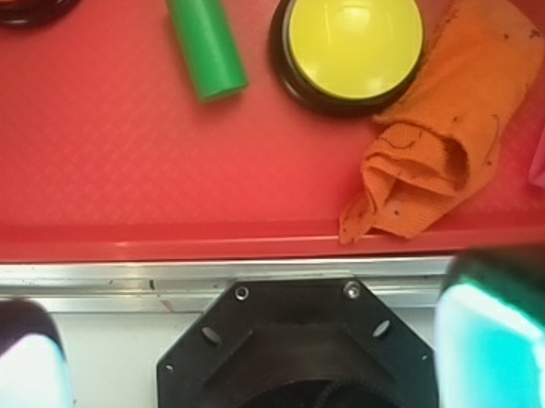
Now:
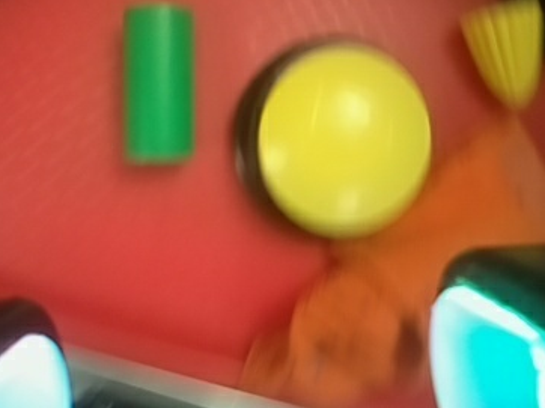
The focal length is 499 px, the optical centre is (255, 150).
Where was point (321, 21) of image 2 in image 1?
out of view
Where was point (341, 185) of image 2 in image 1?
[363, 67]
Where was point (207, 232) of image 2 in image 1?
[277, 144]
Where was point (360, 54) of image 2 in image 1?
out of view
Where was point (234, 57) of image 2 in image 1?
[254, 9]
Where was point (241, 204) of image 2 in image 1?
[295, 114]
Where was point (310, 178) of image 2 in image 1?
[339, 69]
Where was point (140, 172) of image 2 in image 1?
[213, 115]
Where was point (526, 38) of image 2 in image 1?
out of view
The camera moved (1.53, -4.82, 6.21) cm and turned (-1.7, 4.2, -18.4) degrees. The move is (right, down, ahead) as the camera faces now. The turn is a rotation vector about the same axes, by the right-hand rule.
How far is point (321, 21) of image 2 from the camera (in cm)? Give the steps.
Same point in image 1: out of view, so can't triangulate
Depth: about 23.0 cm
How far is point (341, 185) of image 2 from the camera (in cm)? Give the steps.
Same point in image 1: (363, 67)
Lens distortion: small
Without the rotation = (363, 67) rotated by (1.7, -4.2, 18.4) degrees = (349, 86)
Disparity in y = 86 - 185 = -99 px
Pixels from centre = 86 - 150 = -64 px
Depth = (focal length * move down - pixels from centre * move ahead) / disparity = (499 * (-4.82) - (-64) * 6.21) / (-99) = (-2405.18 - (-397.44)) / (-99) = -2007.74 / (-99) = 20.3 cm
